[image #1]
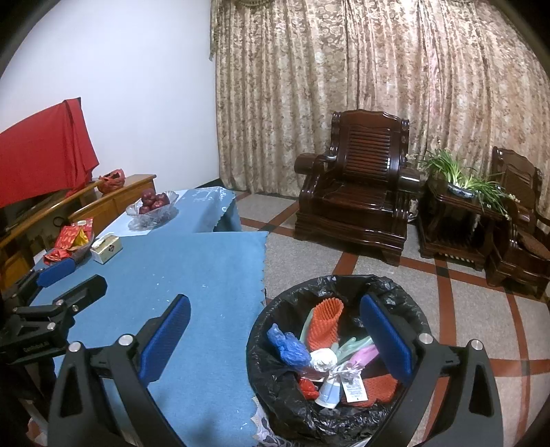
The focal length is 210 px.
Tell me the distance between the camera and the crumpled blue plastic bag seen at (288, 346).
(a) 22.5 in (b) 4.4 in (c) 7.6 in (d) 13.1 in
d
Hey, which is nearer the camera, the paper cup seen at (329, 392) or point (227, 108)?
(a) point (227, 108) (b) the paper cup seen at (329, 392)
b
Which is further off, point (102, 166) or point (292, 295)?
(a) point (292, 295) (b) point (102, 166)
b
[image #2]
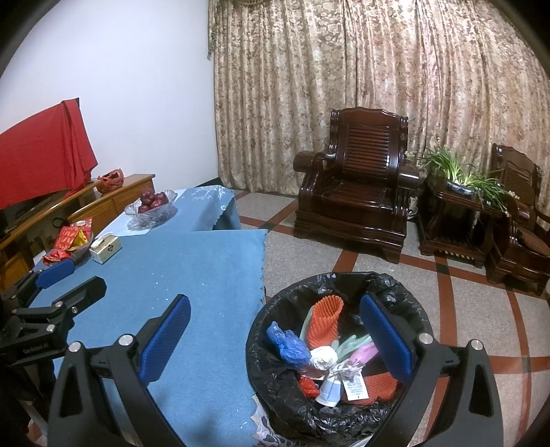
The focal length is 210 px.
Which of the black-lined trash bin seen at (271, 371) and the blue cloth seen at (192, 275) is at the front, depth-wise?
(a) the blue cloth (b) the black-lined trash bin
b
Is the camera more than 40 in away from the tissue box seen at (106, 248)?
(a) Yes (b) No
b
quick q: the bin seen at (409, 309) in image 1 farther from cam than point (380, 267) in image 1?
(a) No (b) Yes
a
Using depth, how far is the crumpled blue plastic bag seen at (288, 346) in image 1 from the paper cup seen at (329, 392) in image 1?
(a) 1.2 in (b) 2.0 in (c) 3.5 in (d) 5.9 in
d
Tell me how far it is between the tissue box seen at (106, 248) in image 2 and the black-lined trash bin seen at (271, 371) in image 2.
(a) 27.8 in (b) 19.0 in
a
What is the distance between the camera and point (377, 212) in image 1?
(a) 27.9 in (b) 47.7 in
b
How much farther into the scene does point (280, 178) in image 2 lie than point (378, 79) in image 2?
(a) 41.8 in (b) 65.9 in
a
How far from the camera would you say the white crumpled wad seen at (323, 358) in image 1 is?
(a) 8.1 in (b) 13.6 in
b
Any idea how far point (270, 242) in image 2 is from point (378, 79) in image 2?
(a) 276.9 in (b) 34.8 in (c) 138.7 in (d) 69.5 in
d
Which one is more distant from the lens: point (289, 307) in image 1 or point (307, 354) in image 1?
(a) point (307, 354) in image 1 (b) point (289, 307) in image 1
b
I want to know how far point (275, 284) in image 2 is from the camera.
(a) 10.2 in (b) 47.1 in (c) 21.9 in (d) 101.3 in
b
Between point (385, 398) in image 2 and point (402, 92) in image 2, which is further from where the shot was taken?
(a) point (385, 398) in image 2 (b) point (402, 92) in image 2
b
